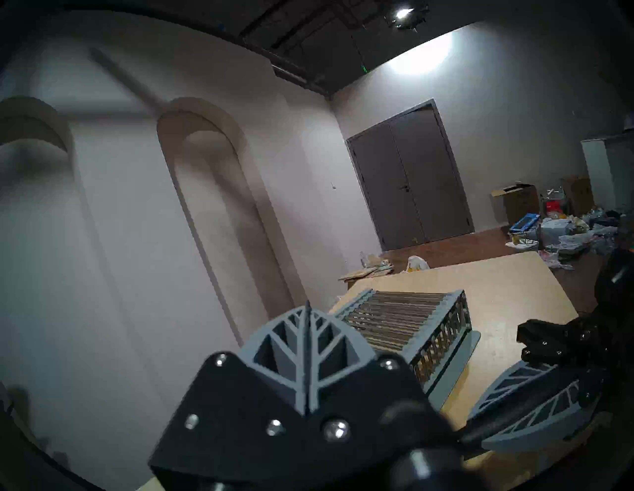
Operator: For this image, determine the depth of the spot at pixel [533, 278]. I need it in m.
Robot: 0.49 meters.
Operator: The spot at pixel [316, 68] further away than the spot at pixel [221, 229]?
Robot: Yep.
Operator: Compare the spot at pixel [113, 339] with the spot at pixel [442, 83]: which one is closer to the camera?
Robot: The spot at pixel [113, 339].
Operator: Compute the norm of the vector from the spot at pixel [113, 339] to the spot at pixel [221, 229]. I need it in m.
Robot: 1.03 meters.
